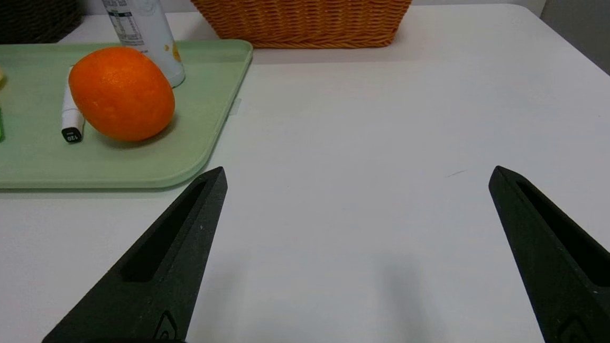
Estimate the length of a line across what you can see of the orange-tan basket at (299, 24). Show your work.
Actual size ≈ 23.0 cm
Edges: (210, 24), (399, 24)
Size in the image = 399 - 210 = 189 px
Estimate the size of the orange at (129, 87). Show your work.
Actual size ≈ 6.9 cm
Edges: (87, 120), (157, 67)
Size in the image = √((157 - 87)² + (120 - 67)²) = 88 px
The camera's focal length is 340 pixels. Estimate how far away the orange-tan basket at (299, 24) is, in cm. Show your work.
Depth = focal length · actual size / size in the image = 340 · 23.0 / 189 = 41.4 cm
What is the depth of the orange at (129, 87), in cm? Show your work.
Depth = focal length · actual size / size in the image = 340 · 6.9 / 88 = 26.7 cm
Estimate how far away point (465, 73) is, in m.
0.380
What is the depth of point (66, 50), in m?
0.446
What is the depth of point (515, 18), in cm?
49.1
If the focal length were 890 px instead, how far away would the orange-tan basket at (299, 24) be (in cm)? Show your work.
Depth = focal length · actual size / size in the image = 890 · 23.0 / 189 = 108.3 cm
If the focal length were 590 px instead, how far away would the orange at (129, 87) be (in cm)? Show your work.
Depth = focal length · actual size / size in the image = 590 · 6.9 / 88 = 46.3 cm
